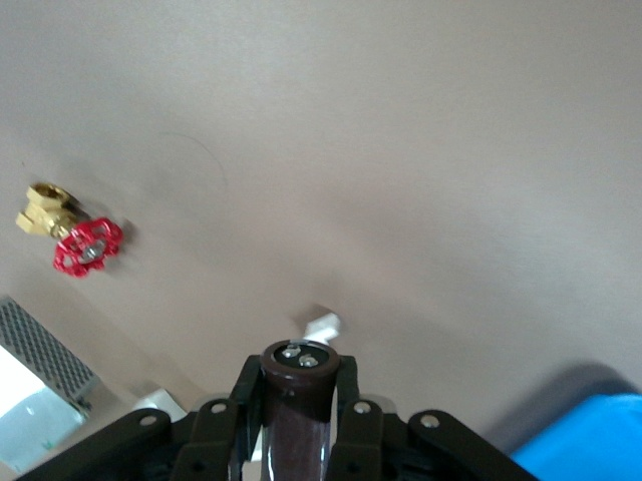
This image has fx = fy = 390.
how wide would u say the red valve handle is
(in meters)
0.050
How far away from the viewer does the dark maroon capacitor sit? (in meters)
0.137
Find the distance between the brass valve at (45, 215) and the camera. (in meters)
0.287
